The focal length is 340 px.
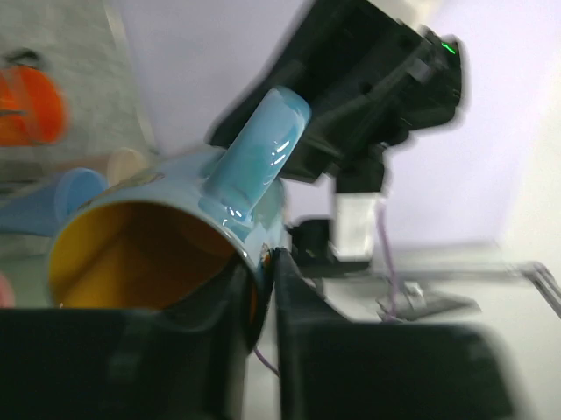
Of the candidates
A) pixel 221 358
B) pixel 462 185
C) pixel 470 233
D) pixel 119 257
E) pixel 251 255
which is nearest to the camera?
pixel 221 358

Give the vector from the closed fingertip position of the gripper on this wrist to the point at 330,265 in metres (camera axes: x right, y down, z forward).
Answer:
(0.086, 0.065, 0.385)

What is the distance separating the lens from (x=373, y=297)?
95.4cm

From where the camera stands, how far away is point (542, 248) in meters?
0.94

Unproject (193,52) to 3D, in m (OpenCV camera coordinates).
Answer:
(-0.187, -0.348, 0.743)

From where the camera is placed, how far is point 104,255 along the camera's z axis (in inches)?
5.67

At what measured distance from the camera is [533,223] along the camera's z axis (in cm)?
90.1

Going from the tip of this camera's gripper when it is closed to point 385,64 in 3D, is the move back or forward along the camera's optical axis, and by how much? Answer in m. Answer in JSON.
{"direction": "forward", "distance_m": 0.034}

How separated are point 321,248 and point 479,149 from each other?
0.53 m

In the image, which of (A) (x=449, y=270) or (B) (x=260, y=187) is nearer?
(B) (x=260, y=187)

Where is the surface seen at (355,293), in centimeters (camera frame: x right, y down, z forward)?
(21.4, 22.9, 96.6)

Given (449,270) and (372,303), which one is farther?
(372,303)

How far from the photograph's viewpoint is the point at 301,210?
926 mm

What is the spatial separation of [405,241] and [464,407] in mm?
1000

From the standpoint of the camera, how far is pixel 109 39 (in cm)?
66.0

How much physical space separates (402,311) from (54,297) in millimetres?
846

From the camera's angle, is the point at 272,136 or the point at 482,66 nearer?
the point at 272,136

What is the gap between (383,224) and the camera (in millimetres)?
942

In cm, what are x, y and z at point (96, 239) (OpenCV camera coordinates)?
(-7.3, 1.1, 13.7)

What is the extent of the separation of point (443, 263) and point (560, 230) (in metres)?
0.32

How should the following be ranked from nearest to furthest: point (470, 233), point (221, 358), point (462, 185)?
point (221, 358) < point (462, 185) < point (470, 233)

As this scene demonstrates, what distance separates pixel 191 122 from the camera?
2.691 feet

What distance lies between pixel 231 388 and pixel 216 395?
2.2cm

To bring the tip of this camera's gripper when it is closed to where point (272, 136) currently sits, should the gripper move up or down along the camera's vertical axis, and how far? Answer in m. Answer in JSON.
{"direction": "up", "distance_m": 0.046}

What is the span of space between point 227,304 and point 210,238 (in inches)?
3.75

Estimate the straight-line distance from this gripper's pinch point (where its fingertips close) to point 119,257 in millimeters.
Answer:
65

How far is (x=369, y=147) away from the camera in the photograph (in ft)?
1.03
